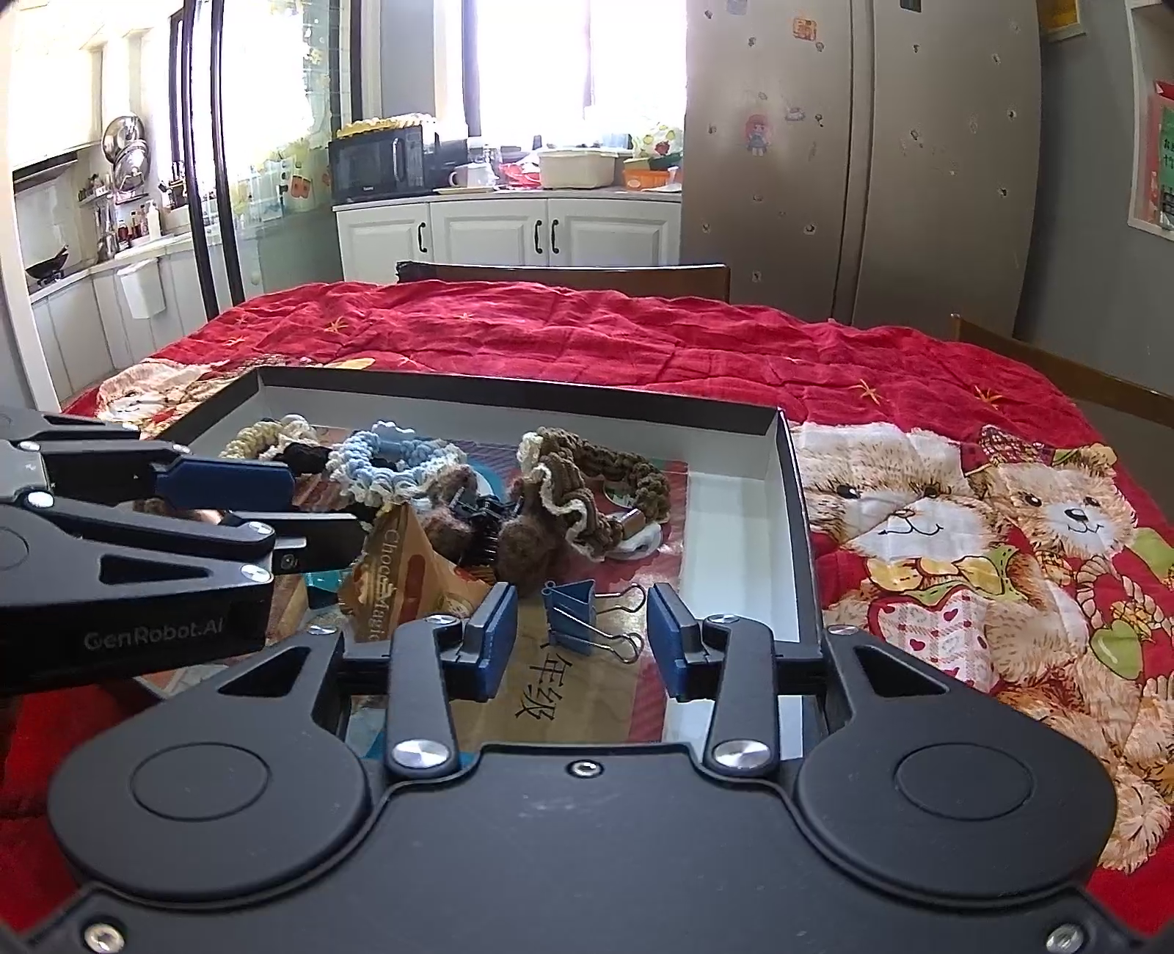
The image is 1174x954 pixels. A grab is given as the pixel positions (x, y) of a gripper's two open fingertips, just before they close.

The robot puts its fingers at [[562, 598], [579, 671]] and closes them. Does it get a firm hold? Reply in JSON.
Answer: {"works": true}

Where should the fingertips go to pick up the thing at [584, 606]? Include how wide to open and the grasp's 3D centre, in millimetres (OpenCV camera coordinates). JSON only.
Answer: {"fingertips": [[527, 646], [608, 608]], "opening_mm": 31, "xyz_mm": [-5, 54, 175]}

